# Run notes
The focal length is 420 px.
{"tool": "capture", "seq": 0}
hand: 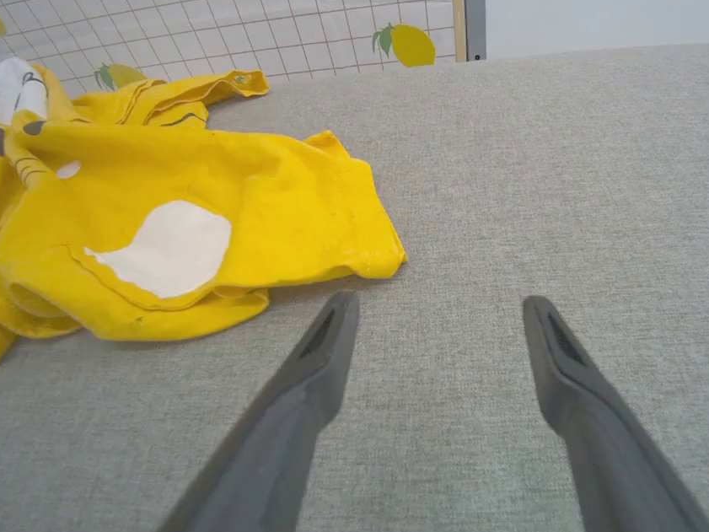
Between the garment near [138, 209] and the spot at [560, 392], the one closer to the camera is the spot at [560, 392].
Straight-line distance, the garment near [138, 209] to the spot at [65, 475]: 0.127 meters.
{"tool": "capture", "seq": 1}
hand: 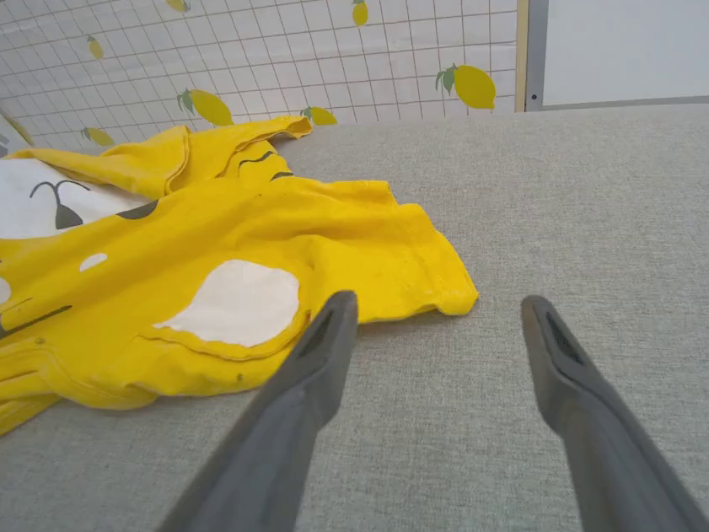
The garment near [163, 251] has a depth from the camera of 0.250 meters.
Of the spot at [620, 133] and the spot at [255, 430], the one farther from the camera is the spot at [620, 133].
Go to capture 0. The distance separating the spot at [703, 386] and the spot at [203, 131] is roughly 0.260 meters.
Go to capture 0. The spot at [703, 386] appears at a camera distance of 0.117 meters.
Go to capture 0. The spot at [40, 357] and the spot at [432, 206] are 0.184 meters apart.
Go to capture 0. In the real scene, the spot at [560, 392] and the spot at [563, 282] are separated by 0.093 meters, point to point.
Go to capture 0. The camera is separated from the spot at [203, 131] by 0.247 meters.
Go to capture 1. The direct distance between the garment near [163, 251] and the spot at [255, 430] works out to 0.204 meters.
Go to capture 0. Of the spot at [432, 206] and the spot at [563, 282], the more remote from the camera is the spot at [432, 206].
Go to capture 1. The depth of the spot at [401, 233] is 0.222 meters.
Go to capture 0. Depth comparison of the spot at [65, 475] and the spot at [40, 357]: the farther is the spot at [40, 357].
